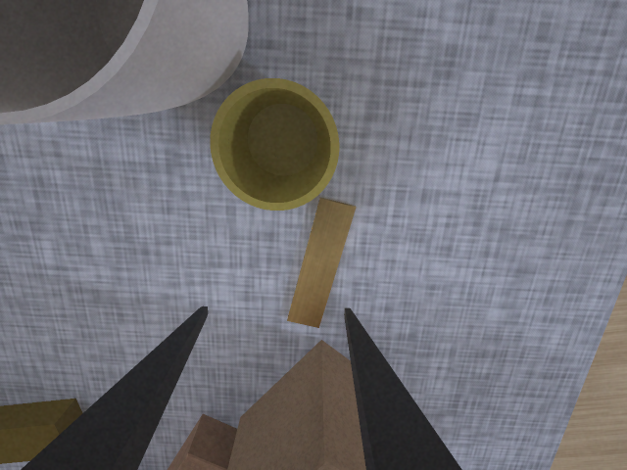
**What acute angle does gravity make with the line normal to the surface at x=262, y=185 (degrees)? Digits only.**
81

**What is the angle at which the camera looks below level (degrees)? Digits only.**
70

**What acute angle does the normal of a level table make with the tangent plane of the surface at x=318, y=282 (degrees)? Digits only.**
90

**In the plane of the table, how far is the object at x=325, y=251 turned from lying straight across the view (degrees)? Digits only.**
76

